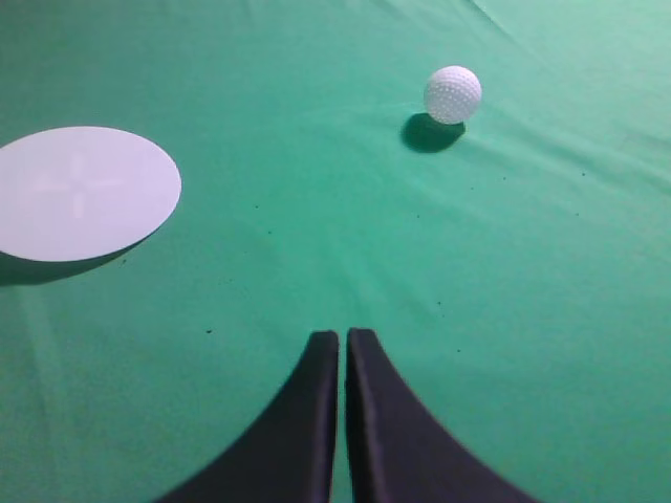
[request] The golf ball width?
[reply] 3.7 cm
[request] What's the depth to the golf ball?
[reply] 34.8 cm
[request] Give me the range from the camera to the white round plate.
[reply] 31.3 cm
